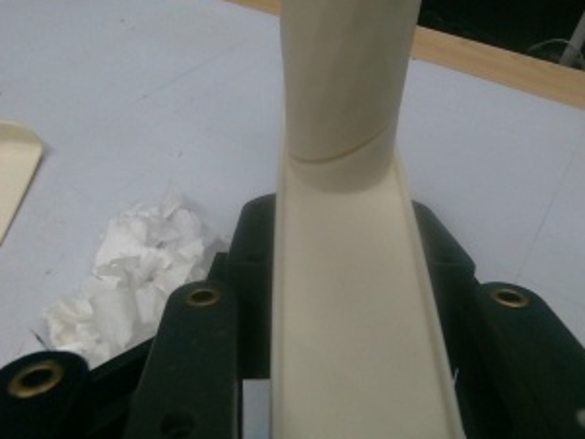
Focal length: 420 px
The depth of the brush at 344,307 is 7.5 centimeters.
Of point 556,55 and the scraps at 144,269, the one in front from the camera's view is the scraps at 144,269.
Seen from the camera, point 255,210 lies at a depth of 10.0 centimeters.
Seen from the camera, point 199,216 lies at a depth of 20.0 centimeters.
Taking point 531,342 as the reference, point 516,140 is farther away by 18.0 centimeters.
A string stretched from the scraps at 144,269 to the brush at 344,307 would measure 12.6 centimeters.
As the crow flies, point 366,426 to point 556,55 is 167.2 centimeters.
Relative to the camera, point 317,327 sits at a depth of 7.3 centimeters.
